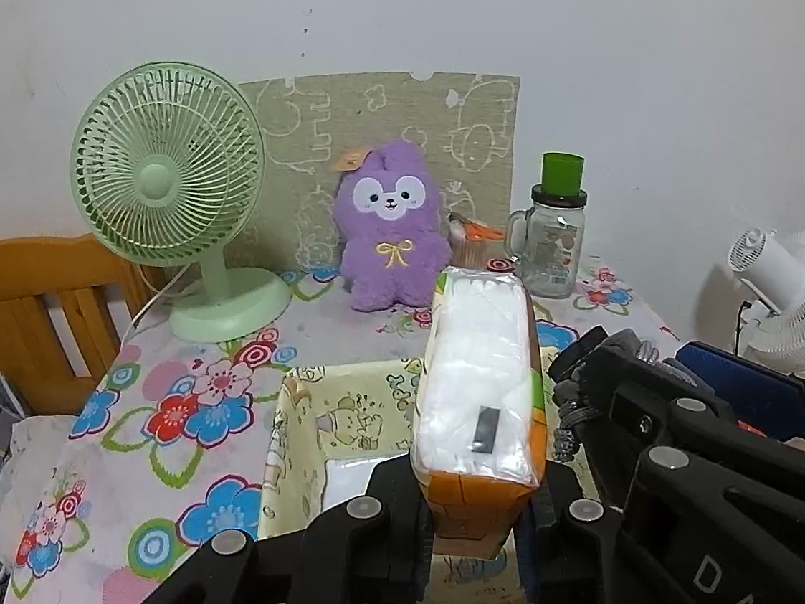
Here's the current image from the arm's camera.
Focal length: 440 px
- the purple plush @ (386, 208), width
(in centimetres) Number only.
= 12.3
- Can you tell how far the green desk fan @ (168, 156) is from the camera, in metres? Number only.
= 0.317
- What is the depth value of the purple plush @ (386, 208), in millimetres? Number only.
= 523
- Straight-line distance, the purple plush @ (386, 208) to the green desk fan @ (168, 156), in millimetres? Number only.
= 270
